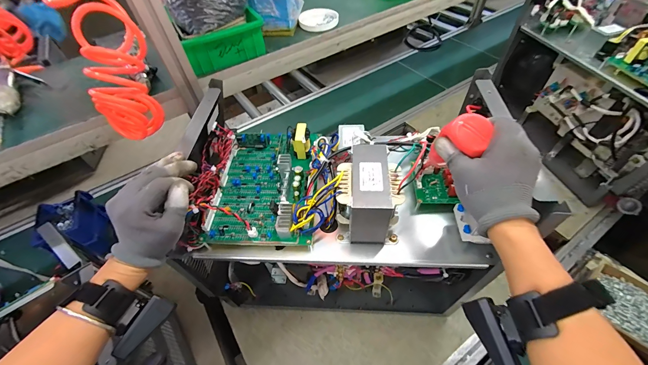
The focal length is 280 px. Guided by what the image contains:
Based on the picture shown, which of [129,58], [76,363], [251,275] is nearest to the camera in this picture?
[76,363]

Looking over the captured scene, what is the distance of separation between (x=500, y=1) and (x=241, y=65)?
5.715 ft

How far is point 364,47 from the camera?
1427 millimetres

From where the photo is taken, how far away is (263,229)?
43.3 cm

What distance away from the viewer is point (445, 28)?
151.1 cm

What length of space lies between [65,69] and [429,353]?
1.053 meters

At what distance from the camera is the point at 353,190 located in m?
0.376

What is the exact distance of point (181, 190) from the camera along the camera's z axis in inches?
12.91

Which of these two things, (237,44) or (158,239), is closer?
(158,239)

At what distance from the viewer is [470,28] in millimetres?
1531

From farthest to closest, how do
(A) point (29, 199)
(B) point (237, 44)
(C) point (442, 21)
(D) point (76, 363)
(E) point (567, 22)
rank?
1. (C) point (442, 21)
2. (A) point (29, 199)
3. (E) point (567, 22)
4. (B) point (237, 44)
5. (D) point (76, 363)

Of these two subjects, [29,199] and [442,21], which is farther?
[442,21]

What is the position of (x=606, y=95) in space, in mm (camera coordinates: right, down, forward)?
(738, -226, 722)

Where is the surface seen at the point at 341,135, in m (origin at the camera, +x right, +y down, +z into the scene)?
(0.031, -0.084, 0.498)

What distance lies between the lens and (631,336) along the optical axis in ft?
1.866

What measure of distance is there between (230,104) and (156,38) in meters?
1.355

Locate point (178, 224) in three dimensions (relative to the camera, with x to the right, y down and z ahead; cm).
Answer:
(-17.3, 5.0, 33.1)

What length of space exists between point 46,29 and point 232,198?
4.120 feet

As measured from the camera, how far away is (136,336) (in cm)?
31.8

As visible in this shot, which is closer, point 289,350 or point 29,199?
point 289,350

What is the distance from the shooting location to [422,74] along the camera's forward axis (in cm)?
127.7

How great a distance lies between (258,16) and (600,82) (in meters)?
0.903

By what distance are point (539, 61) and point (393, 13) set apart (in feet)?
1.775
